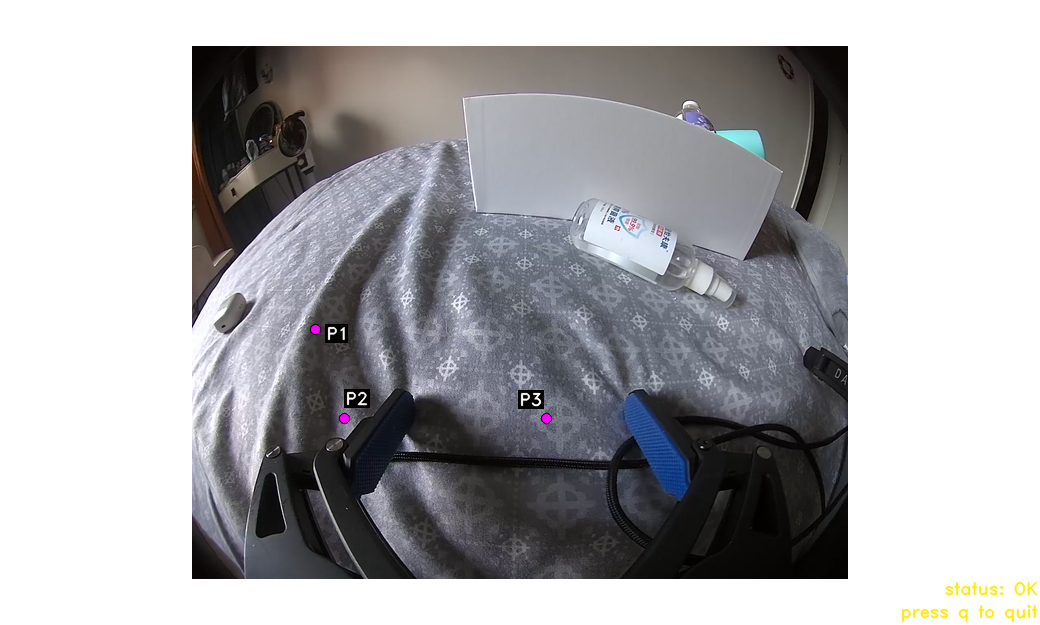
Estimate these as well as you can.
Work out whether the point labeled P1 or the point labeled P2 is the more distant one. The point labeled P1.
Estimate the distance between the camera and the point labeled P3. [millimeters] 99 millimetres.
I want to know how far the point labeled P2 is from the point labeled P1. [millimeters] 58 millimetres.
